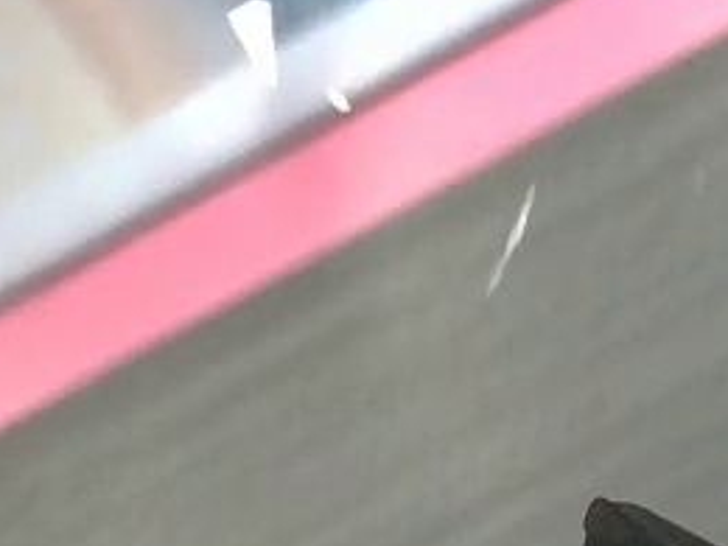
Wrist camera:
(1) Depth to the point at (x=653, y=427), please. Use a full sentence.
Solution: Relative to the camera, the point at (x=653, y=427) sits at a depth of 11.2 inches.
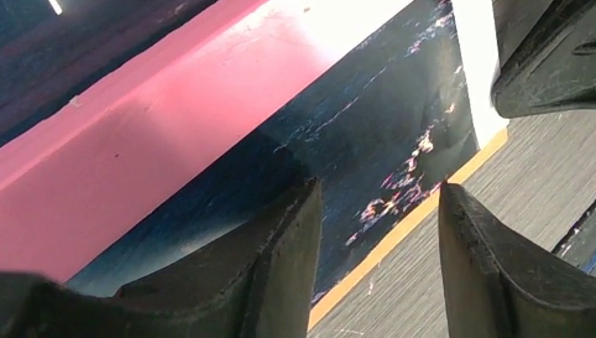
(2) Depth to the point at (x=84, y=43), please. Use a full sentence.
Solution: Relative to the camera, the point at (x=84, y=43) sits at a depth of 3.9 inches.
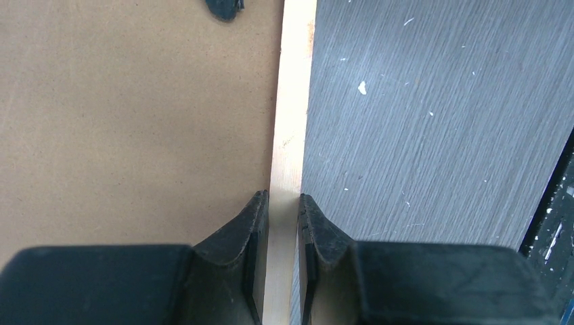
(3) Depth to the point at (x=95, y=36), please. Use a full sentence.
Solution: Relative to the camera, the point at (x=95, y=36) sits at a depth of 6.5 inches.
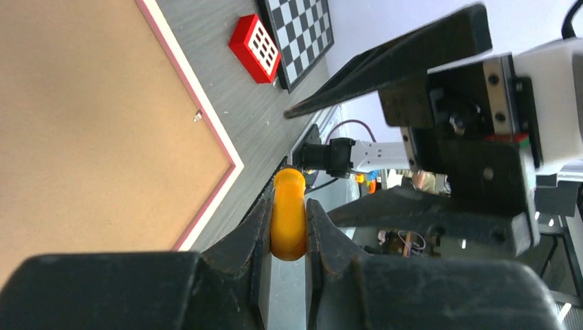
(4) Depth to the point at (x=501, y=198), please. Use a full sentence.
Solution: Relative to the camera, the point at (x=501, y=198) sits at a depth of 6.4 inches.
